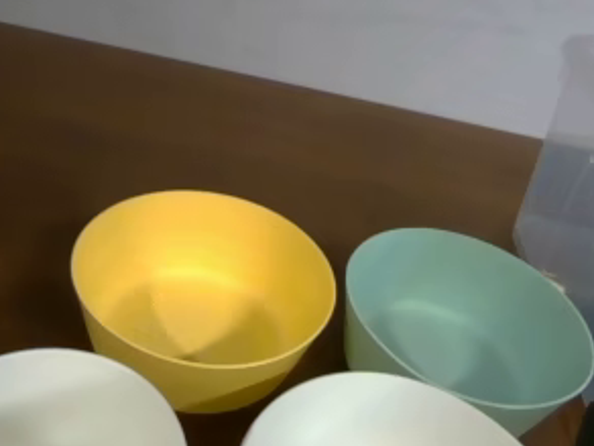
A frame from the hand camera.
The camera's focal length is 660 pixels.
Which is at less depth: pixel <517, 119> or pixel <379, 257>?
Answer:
pixel <379, 257>
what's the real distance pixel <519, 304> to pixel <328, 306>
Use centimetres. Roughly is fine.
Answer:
12 cm
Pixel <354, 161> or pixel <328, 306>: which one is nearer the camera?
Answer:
pixel <328, 306>
